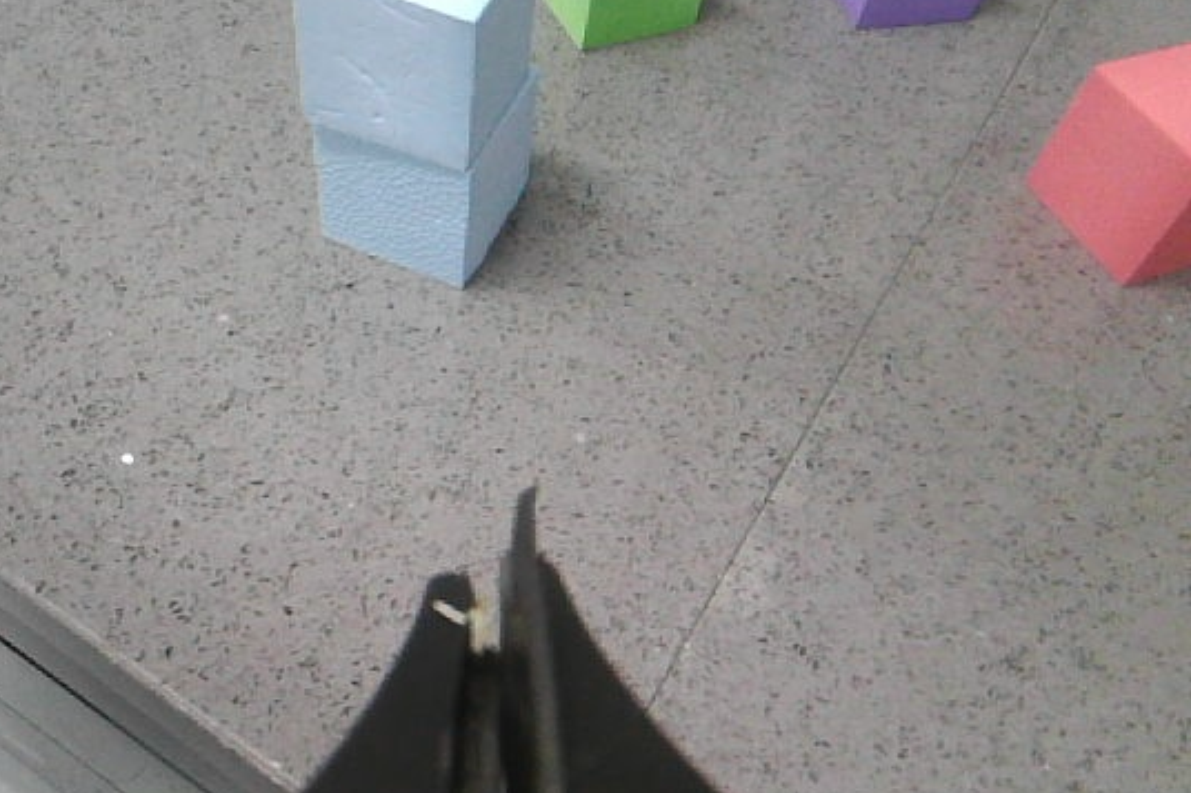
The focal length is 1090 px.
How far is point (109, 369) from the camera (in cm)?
37.4
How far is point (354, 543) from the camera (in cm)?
34.0
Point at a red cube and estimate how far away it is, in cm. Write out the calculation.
Location: (1112, 169)
Opposite edges: (1111, 63), (1111, 272)
Size in the image = 272 - 63 = 209 px
True size: about 7.9 cm
Distance from the camera = focal length * true size / size in the image = 1090 * 7.9 / 209 = 41.2 cm
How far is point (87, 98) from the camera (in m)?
0.457
